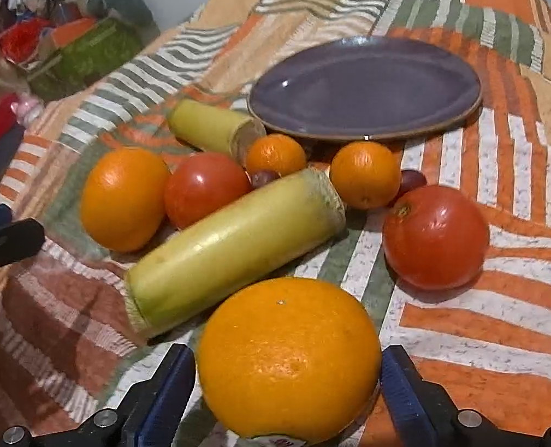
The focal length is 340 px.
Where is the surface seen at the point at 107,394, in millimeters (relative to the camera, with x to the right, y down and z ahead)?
(-76, 74, 123)

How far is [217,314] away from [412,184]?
0.388 feet

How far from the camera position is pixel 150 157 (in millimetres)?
198

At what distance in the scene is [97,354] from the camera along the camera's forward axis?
0.471 feet

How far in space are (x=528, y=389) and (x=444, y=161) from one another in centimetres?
13.6

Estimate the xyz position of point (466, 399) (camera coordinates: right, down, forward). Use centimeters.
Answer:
(7.2, 6.4, 9.9)

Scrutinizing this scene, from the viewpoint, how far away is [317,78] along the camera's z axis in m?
0.289

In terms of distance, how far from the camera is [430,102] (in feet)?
0.747

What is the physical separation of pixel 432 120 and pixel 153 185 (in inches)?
7.04

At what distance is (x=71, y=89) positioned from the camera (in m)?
1.249

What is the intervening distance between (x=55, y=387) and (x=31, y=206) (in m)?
0.254

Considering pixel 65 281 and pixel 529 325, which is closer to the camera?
pixel 529 325

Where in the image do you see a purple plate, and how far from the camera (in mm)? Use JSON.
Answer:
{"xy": [365, 88], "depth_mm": 266}

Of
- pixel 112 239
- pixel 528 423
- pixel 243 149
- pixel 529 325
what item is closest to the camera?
pixel 528 423

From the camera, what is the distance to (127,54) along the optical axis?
1395 millimetres

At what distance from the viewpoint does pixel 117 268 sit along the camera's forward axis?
0.194m

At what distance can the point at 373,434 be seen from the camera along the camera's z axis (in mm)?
97

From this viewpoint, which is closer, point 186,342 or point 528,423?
point 528,423
